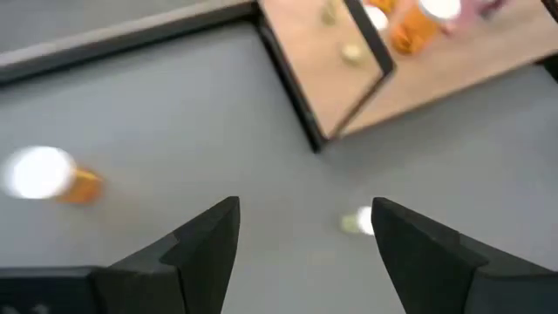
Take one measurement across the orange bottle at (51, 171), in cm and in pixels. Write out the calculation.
Real span ≈ 4.3 cm
Opposite edges: (49, 199), (54, 148)
Span in pixels = √((54 − 49)² + (199 − 148)²) = 51 px
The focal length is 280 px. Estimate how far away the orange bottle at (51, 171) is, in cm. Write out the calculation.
Depth = focal length × real span ÷ span in pixels = 280 × 4.3 ÷ 51 = 23.6 cm
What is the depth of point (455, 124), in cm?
38.6
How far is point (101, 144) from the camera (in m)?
0.31
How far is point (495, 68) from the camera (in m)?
0.37
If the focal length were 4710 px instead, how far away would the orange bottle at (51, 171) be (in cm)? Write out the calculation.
Depth = focal length × real span ÷ span in pixels = 4710 × 4.3 ÷ 51 = 397.1 cm
